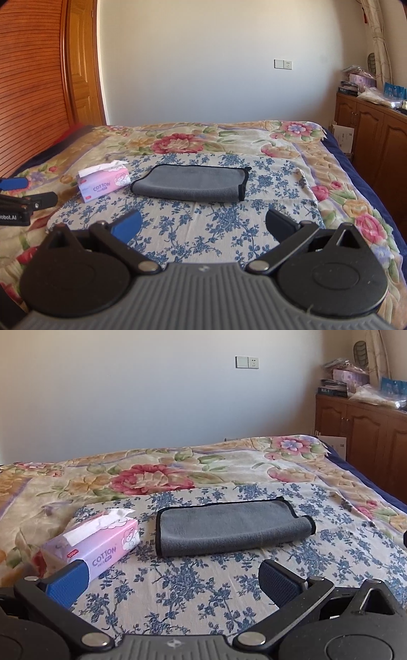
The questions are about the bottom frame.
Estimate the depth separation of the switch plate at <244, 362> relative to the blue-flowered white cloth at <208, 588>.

By about 1.32 m.

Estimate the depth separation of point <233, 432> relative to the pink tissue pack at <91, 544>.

By about 1.53 m.

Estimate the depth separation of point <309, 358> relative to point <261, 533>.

By about 1.28 m.

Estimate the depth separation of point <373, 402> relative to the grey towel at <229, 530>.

By about 0.78 m.

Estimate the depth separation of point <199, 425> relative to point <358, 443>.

By about 0.34 m.

